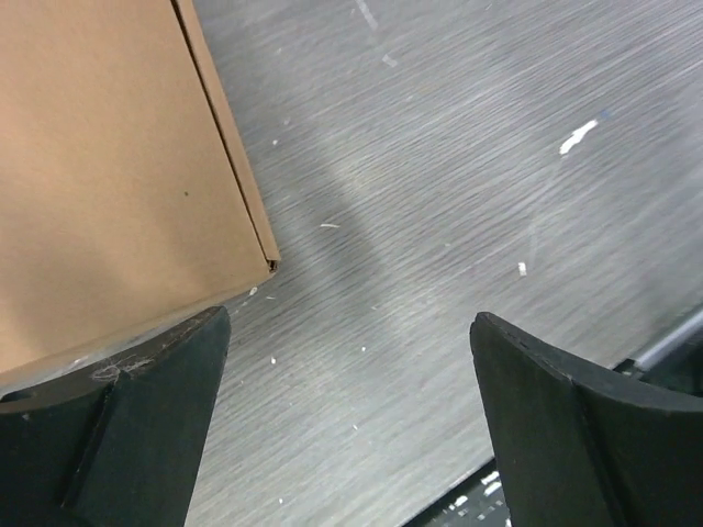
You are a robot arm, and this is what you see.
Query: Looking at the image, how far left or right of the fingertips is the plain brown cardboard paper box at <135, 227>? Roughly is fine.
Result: 7cm left.
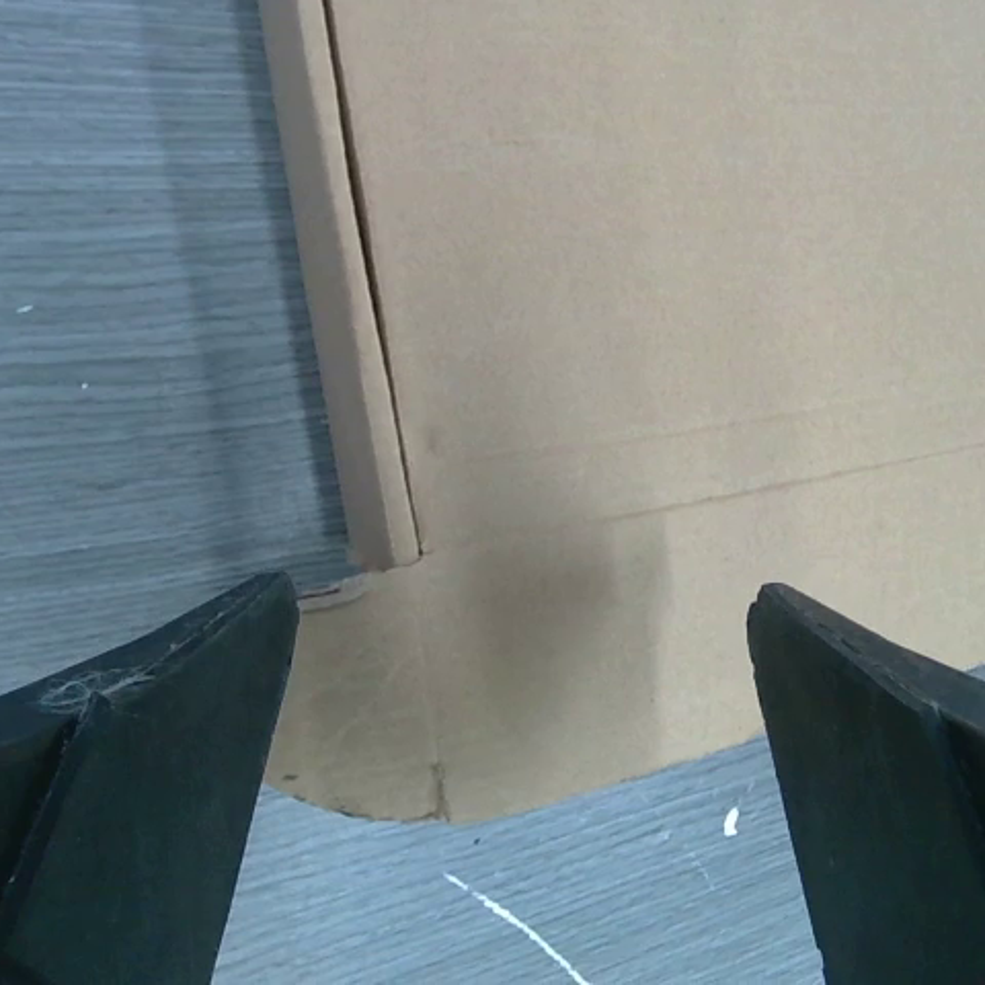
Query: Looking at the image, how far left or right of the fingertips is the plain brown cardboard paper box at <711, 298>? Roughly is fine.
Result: 4cm right.
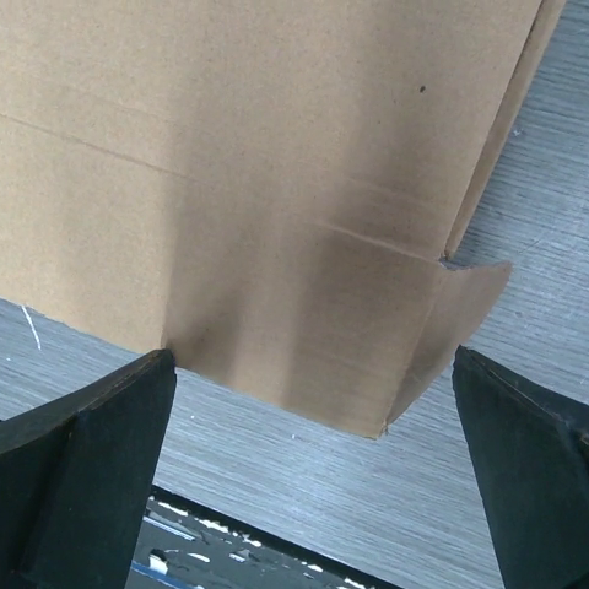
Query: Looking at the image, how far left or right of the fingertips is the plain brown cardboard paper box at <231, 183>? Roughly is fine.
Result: 2cm left.
